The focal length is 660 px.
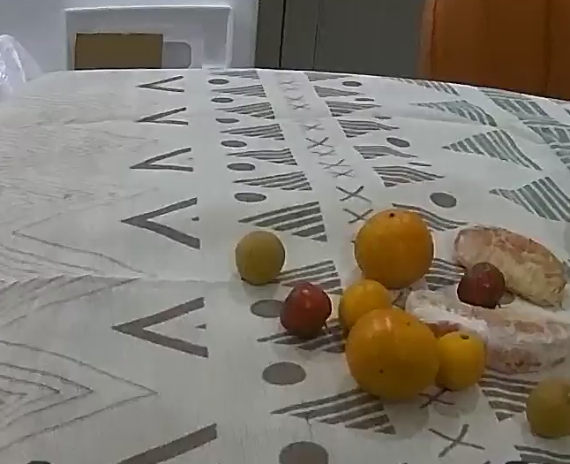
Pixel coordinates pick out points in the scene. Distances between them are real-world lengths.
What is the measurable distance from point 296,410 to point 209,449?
4.1 centimetres

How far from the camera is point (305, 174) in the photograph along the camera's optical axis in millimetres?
427

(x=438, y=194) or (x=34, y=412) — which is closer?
(x=34, y=412)

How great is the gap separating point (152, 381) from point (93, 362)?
1.10 inches

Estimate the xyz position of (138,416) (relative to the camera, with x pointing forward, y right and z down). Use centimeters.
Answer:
(24.6, -5.7, 7.1)

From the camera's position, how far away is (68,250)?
0.338 metres

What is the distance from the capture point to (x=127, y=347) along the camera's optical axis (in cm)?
28.0

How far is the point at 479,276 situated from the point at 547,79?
2.348ft

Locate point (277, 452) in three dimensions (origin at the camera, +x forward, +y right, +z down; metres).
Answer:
(0.237, -0.003, 0.082)

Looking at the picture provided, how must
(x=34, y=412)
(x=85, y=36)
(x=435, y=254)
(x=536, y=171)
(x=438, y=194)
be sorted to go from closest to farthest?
(x=34, y=412), (x=435, y=254), (x=438, y=194), (x=536, y=171), (x=85, y=36)

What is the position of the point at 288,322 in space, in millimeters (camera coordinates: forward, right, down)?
(292, 1, 40)

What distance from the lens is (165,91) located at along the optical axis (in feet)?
1.859

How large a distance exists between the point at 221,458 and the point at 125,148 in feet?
0.918

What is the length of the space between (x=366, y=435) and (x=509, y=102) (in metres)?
0.475

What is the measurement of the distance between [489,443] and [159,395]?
0.136 metres

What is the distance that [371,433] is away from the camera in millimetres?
249

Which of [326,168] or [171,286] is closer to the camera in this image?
[171,286]

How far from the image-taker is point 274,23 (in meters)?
1.768

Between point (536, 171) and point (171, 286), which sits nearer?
point (171, 286)

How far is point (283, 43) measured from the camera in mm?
1797

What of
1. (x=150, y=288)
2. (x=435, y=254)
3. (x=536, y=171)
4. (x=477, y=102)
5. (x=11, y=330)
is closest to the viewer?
(x=11, y=330)

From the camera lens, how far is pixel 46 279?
315 millimetres

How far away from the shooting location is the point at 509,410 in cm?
26.5
